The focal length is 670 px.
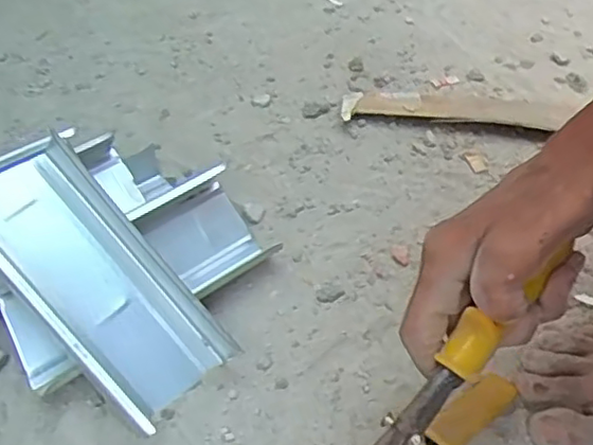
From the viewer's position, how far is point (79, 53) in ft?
2.404

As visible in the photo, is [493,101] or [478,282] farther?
[493,101]

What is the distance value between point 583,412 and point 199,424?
24.1cm

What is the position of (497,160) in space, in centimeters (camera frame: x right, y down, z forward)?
(18.4, -5.7, 61.2)

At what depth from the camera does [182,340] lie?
449mm

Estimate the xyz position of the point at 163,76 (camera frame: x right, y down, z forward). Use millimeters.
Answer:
(-140, -154, 700)

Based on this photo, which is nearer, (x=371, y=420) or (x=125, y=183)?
(x=371, y=420)

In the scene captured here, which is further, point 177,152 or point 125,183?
point 177,152

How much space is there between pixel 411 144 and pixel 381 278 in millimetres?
165

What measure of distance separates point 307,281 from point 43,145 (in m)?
0.213

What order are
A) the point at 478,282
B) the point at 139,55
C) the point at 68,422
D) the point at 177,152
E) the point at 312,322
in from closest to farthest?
the point at 478,282, the point at 68,422, the point at 312,322, the point at 177,152, the point at 139,55

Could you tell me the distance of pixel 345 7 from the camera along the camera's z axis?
811mm

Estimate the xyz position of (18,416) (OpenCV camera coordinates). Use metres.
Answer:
(-0.174, 0.122, 0.423)

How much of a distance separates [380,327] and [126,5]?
54.6 cm

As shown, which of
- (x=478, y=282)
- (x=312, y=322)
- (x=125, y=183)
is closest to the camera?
(x=478, y=282)

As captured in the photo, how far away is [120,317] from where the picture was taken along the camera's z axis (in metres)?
0.433

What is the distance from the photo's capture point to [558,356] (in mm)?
448

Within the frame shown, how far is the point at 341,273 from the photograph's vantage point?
516 millimetres

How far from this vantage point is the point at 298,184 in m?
0.584

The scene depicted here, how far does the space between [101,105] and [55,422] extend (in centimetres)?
34.7

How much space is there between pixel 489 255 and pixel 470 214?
32 millimetres

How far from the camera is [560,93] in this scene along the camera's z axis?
27.24 inches

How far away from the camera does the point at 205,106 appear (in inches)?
26.01
